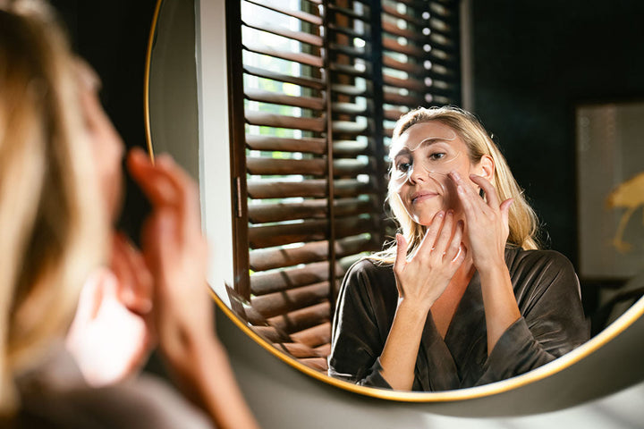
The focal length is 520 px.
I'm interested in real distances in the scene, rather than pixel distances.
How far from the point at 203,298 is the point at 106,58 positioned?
0.34 m

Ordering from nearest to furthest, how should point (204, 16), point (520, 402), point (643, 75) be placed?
point (643, 75), point (520, 402), point (204, 16)

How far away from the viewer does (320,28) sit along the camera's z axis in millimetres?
600

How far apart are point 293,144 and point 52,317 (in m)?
0.36

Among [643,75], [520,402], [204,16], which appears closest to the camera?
[643,75]

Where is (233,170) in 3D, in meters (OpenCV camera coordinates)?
(-0.11, -0.05, 0.64)

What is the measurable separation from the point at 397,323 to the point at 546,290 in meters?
0.16

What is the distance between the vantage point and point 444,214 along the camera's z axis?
0.55 metres

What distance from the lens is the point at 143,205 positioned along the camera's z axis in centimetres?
65

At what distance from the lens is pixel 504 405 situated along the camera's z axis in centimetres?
55

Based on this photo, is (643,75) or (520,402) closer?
(643,75)

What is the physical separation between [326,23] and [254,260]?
294mm

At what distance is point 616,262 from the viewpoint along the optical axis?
47cm

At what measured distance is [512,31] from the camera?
51cm

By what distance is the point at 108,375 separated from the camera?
2.04ft

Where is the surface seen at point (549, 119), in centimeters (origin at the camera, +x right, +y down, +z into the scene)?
(22, -9, 50)

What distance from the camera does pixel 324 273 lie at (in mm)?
615

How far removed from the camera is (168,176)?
0.65 meters

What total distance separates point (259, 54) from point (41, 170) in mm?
282

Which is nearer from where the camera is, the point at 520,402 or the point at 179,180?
the point at 520,402

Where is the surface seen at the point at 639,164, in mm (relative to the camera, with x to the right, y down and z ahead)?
(279, -44, 457)

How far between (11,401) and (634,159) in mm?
701
